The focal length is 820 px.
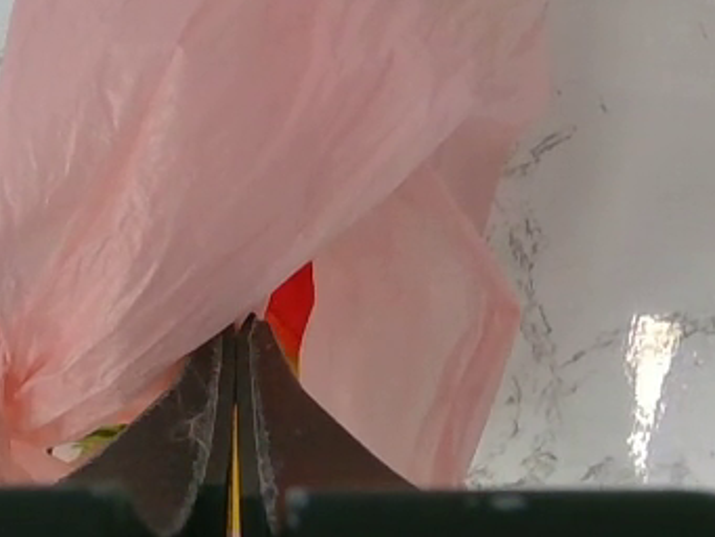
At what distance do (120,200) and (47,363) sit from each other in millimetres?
29

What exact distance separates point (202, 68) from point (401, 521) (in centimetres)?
10.4

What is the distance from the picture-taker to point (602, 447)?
0.335 metres

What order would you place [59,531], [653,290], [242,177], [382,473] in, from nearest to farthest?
[59,531]
[382,473]
[242,177]
[653,290]

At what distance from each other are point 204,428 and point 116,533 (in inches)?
2.27

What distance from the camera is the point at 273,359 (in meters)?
0.122

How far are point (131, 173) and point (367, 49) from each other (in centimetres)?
4.4

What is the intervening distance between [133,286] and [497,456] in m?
0.253

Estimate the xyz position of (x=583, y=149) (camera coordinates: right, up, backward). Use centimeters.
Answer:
(8.6, 4.6, -32.7)

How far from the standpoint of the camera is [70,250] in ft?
0.415

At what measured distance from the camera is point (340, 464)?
8.5cm

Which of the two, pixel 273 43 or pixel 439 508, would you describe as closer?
pixel 439 508

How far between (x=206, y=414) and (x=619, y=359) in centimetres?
26.0

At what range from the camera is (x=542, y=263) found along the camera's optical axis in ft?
1.097

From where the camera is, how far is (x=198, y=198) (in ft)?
0.403

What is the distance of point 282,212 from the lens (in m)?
0.129

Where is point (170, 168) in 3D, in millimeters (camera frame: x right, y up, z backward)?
(-28, 15, -122)

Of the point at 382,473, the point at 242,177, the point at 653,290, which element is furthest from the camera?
the point at 653,290

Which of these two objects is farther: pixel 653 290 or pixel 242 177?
pixel 653 290

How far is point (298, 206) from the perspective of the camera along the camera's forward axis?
130 mm

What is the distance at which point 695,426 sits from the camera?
1.071 ft

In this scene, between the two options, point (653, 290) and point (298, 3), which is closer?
point (298, 3)

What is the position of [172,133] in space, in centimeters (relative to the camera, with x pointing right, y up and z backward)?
(-2.8, 2.1, -12.3)
